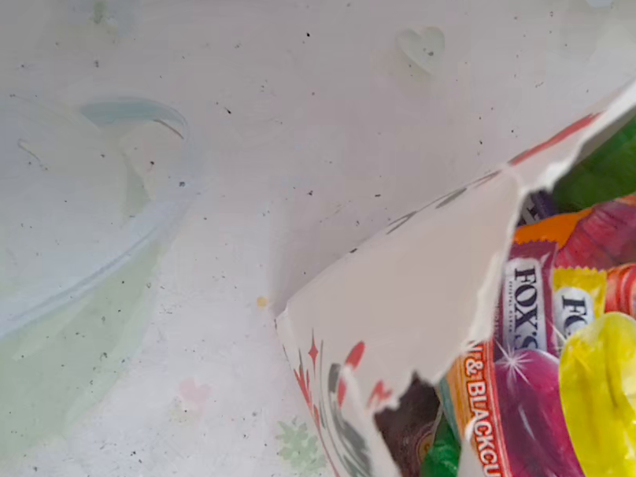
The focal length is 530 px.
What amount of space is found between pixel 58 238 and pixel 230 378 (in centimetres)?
11.4

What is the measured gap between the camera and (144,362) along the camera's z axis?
1.047 feet

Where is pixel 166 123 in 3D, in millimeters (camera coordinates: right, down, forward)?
(-83, -60, 354)

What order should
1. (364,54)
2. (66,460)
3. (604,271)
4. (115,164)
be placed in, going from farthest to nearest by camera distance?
(364,54)
(115,164)
(66,460)
(604,271)

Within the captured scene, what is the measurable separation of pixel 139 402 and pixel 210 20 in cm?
21.9

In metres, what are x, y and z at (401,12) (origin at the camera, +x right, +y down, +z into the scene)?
(0.061, -0.144, 0.382)

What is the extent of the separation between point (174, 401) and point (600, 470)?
0.809 ft

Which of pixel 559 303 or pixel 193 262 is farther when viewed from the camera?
pixel 193 262

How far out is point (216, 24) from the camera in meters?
0.37

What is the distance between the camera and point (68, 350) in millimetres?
320

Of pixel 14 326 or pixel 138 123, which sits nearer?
pixel 14 326

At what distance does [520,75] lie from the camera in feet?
1.23

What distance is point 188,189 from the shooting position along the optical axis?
13.56 inches

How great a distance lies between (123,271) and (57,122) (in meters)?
0.09

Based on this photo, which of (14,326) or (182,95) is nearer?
(14,326)

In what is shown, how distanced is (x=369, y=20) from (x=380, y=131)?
0.245ft

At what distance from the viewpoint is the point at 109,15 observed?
37.0 centimetres

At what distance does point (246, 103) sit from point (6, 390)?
0.20 metres

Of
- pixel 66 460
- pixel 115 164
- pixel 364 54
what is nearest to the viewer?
pixel 66 460

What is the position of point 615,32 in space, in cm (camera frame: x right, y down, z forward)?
(23.0, -15.2, 39.0)

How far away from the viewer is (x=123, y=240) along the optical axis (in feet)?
1.10

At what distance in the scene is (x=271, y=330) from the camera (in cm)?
32.5

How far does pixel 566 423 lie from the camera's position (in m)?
0.12
